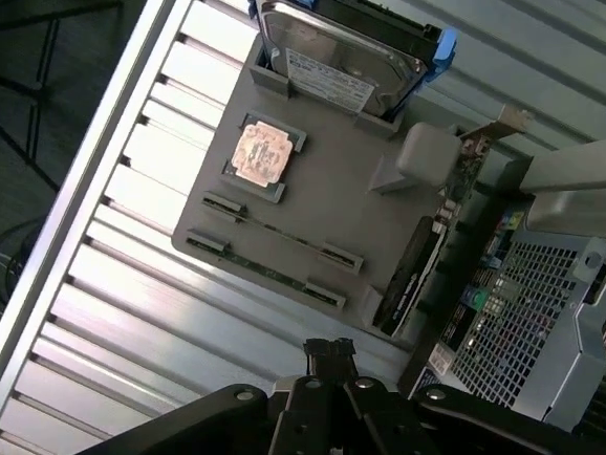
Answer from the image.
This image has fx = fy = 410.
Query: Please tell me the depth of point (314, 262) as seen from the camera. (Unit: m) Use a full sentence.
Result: From where the picture was taken, point (314, 262) is about 0.360 m away.
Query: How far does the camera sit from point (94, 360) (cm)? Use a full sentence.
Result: The range from the camera to point (94, 360) is 37.9 cm.
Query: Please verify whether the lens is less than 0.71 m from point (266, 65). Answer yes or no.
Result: yes
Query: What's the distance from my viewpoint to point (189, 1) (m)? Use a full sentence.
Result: Point (189, 1) has a depth from the camera of 0.365 m.
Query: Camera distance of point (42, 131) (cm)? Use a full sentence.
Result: Point (42, 131) lies at roughly 116.8 cm from the camera.
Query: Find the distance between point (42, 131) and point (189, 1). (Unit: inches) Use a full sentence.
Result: The 3D distance between point (42, 131) and point (189, 1) comes to 40.5 in.
